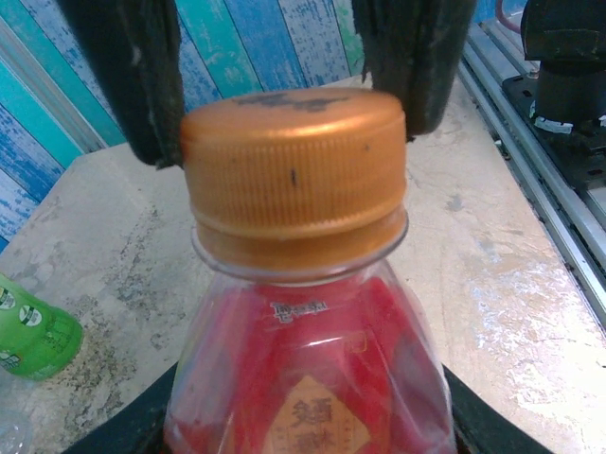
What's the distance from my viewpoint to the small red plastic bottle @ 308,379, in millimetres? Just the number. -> 52
